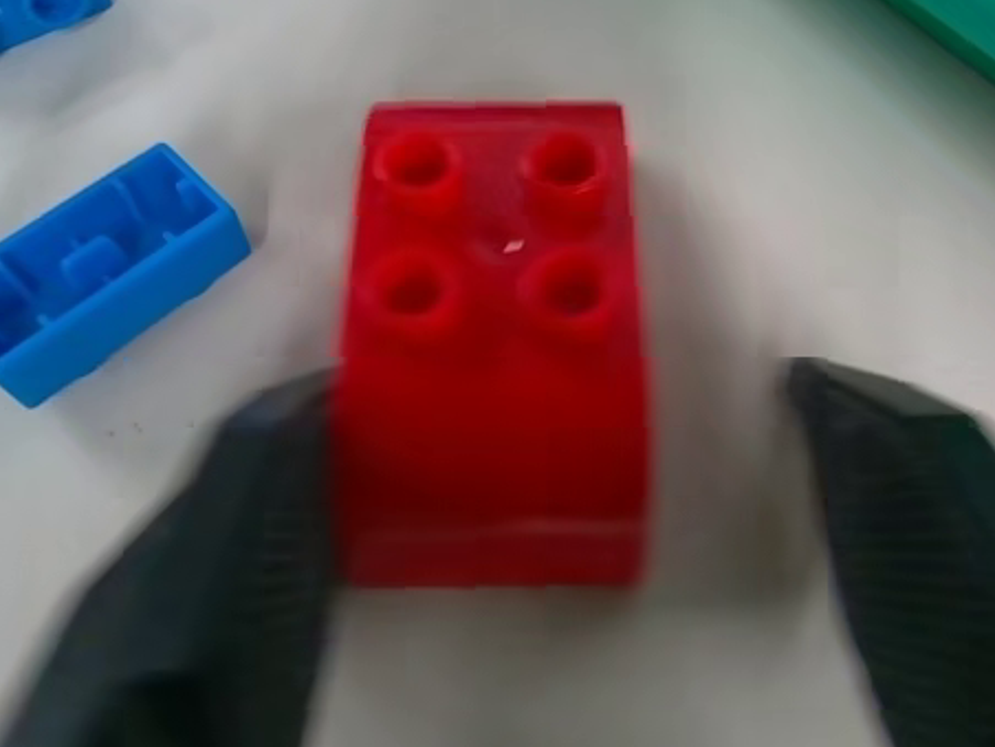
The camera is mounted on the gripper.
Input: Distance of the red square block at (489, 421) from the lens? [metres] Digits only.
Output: 0.085
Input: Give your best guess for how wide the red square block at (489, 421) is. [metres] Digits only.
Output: 0.030
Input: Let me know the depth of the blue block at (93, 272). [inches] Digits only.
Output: 4.2
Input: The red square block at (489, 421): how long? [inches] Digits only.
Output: 2.1
